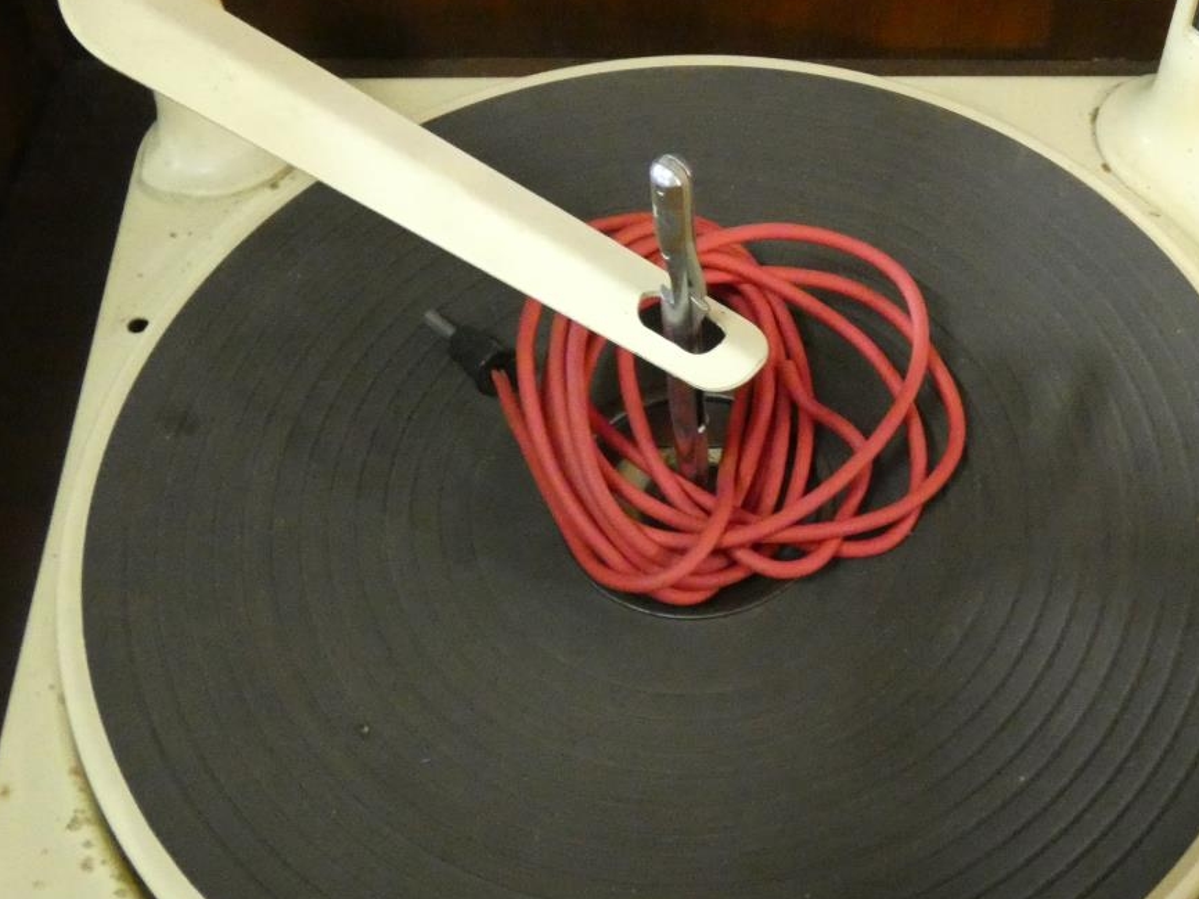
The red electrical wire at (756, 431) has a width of 88 mm.
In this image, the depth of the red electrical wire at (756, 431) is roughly 541 mm.
